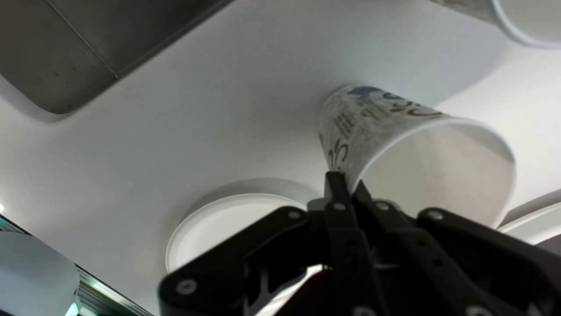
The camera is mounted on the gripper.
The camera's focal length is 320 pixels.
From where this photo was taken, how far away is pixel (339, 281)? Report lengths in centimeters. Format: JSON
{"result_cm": 7.9}
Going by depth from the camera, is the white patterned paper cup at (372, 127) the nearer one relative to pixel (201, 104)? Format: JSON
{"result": true}
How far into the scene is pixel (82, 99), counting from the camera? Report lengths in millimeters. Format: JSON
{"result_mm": 226}
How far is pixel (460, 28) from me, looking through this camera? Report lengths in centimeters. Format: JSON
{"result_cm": 23.7}
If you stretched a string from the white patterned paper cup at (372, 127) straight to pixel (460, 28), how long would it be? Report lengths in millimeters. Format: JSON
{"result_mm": 142}
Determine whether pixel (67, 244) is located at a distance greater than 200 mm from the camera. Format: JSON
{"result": true}
